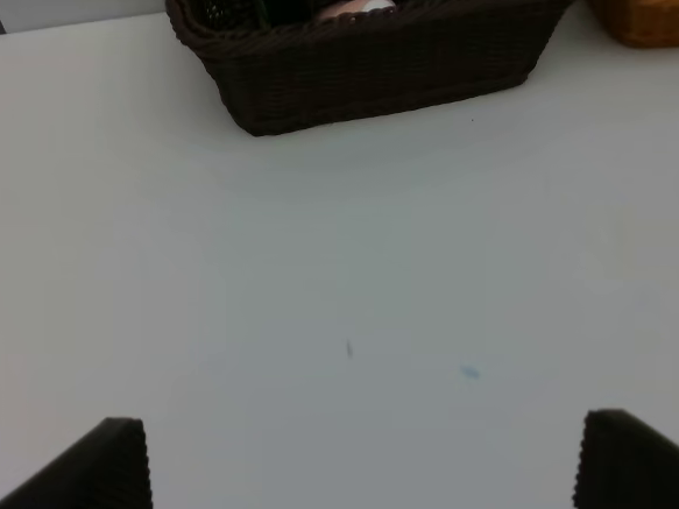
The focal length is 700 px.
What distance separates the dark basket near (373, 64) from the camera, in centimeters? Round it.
48
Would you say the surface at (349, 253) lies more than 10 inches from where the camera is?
Yes.
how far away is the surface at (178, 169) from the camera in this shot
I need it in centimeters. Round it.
50
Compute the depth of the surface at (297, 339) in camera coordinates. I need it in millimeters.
394
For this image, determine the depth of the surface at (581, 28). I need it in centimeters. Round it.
60
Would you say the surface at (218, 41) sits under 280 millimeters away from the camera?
No.
